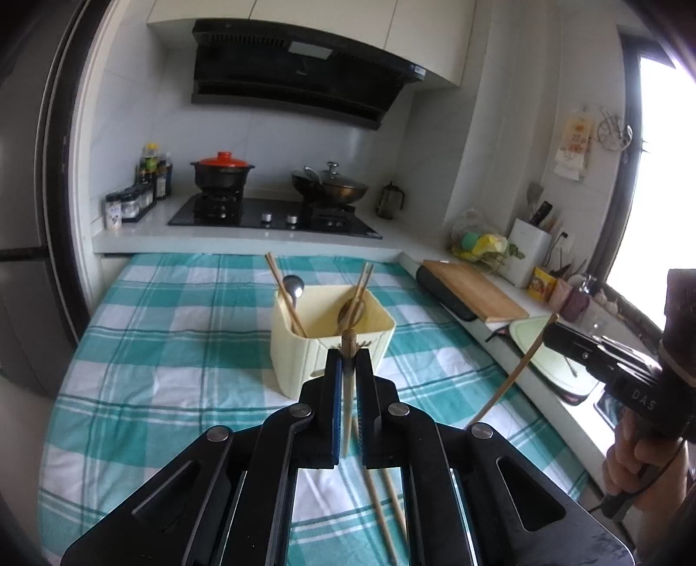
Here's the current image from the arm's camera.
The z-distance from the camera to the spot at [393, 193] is 49.6 in.
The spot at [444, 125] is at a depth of 37.7 in.
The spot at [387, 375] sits 18.1 in from the camera.
